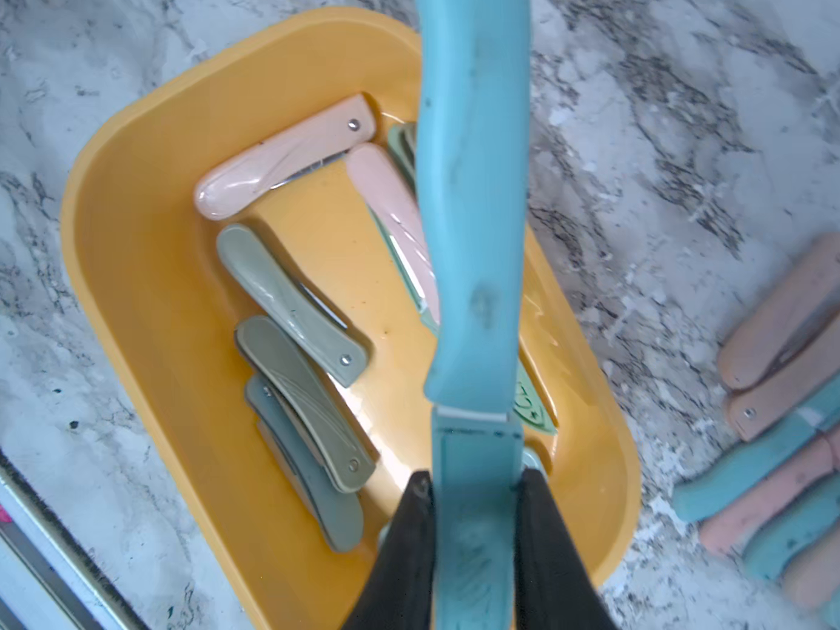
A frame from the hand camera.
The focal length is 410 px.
[INFO] TCP lateral offset to the teal fruit knife at pixel (747, 464): right 16 cm
[INFO] remaining TCP advance to the teal fruit knife at pixel (747, 464): 10 cm
